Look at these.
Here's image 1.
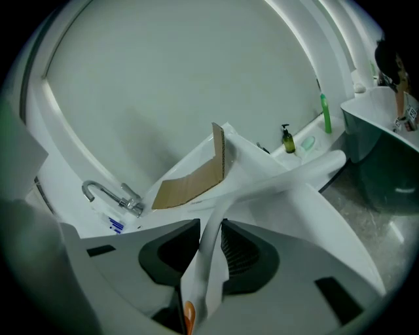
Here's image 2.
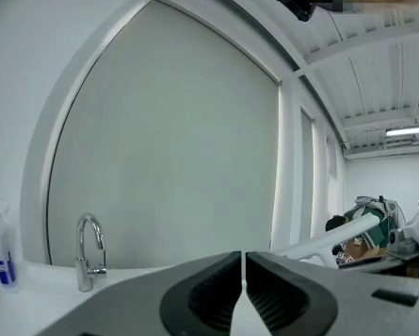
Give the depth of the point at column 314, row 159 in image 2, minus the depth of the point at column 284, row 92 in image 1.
151.0 cm.
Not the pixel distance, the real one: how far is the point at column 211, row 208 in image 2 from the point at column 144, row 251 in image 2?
About 46.2 cm.
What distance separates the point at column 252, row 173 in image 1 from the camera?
About 15.8 cm.
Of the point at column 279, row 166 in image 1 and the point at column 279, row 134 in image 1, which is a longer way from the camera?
The point at column 279, row 134 in image 1.
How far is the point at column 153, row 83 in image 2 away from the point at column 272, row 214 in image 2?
About 138.6 cm.
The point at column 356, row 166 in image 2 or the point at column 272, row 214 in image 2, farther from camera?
The point at column 356, row 166 in image 2.
